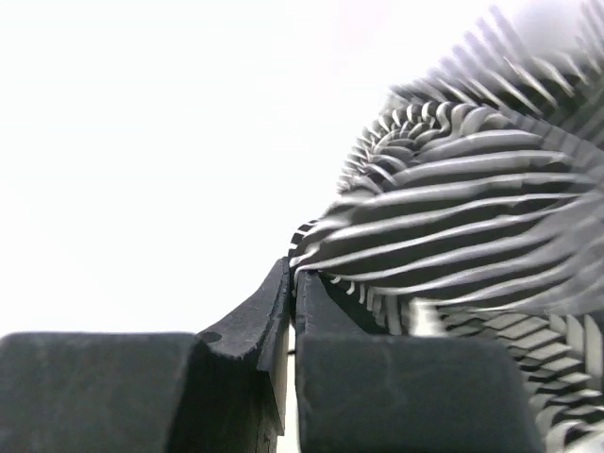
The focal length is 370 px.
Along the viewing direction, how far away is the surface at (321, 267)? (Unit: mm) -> 141 mm
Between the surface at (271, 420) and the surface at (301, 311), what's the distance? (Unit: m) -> 0.026 m
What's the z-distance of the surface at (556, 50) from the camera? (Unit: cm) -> 24.4 cm
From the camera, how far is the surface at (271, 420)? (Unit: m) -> 0.076 m
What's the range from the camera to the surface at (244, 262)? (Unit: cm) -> 30.8 cm
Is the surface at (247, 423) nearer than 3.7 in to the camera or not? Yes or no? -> yes
